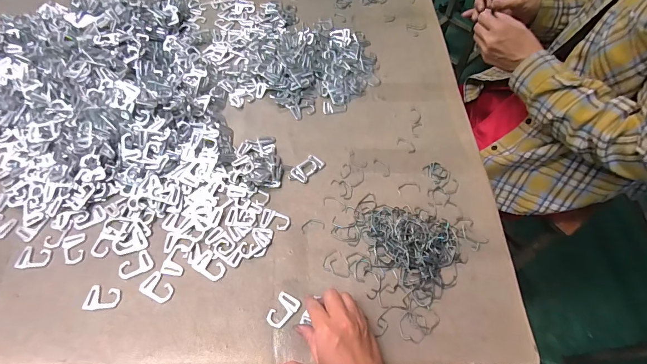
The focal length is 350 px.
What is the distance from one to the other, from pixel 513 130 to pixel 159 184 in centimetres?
64.4

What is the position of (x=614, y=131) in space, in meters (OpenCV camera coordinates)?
(0.387, -0.067, 0.465)

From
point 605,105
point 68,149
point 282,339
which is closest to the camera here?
point 282,339

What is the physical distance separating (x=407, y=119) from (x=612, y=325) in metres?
1.29

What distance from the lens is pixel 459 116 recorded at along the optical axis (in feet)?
2.04

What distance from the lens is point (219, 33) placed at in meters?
0.74

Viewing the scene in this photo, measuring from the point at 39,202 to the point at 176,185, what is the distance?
0.20 m

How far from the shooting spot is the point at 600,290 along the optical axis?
1340 millimetres

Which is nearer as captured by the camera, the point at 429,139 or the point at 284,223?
the point at 284,223

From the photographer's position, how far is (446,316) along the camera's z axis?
1.459ft

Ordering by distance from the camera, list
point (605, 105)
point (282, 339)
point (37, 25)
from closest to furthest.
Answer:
point (282, 339) → point (605, 105) → point (37, 25)

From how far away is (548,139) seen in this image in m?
0.61

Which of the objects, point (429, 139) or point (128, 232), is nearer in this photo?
point (128, 232)

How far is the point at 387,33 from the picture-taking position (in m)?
0.75

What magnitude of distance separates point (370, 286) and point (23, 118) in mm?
638

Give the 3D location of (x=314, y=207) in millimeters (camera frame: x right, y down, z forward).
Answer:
(-14, 37, 522)

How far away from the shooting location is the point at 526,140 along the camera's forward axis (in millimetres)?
645

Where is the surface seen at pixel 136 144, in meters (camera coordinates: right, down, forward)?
(-0.291, -0.058, 0.542)

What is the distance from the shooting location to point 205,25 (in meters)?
0.77

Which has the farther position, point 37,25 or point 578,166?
point 37,25

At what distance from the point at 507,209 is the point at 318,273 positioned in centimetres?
44.4

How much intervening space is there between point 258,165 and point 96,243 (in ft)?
0.82

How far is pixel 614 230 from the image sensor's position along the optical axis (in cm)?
135.8
